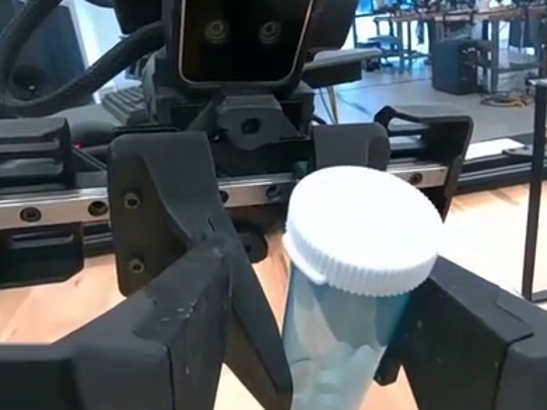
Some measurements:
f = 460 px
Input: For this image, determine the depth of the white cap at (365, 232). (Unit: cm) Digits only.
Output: 7.7
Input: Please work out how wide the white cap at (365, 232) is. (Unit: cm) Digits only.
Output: 2.6
